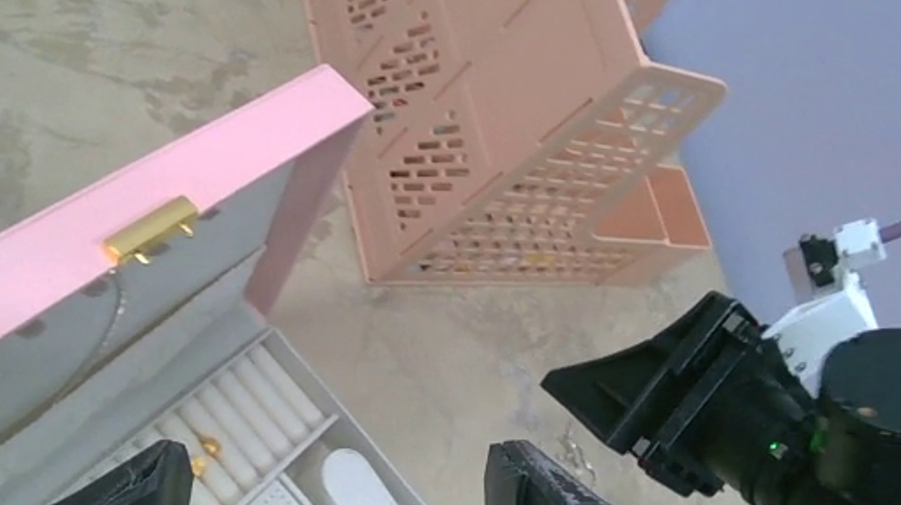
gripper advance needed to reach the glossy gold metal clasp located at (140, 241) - 9.0 centimeters
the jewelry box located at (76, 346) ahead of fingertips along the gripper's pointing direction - 11.5 centimeters
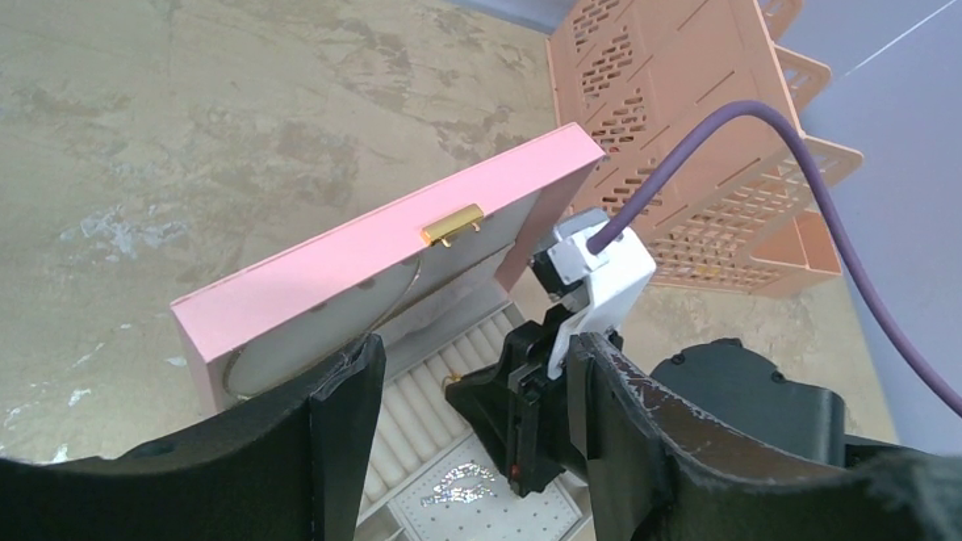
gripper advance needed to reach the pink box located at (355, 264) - 7.0 centimeters
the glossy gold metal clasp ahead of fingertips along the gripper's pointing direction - 9.2 centimeters
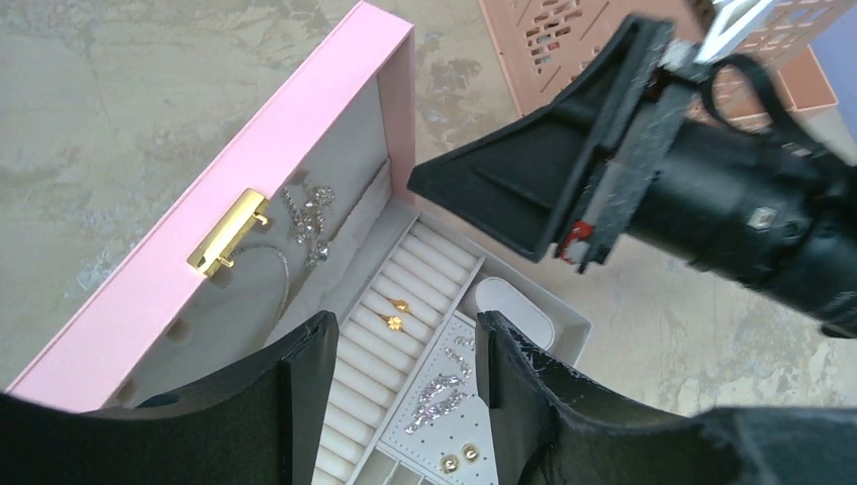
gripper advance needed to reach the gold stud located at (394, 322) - 9.5 centimeters
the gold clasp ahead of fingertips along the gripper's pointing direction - 1.4 centimeters
